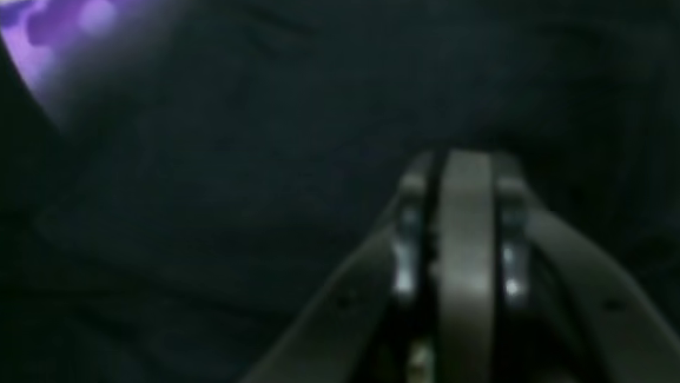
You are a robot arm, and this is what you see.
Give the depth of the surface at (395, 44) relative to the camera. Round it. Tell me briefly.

Roughly 9 in.

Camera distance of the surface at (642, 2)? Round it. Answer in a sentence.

I'd say 8 in.

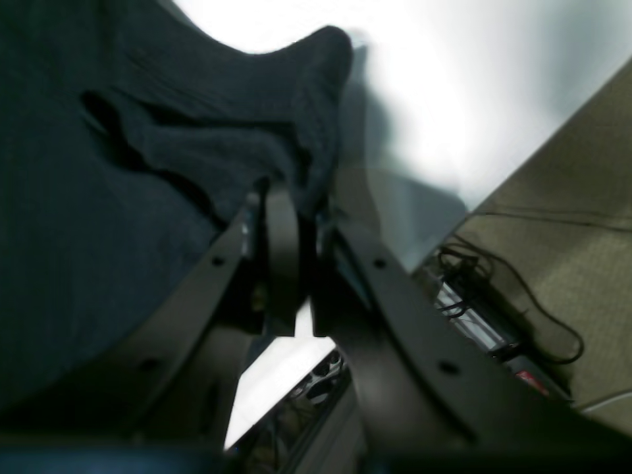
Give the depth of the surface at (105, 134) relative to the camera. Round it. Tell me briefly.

Roughly 6 in.

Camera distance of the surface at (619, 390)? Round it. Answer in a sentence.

I'd say 31 in.

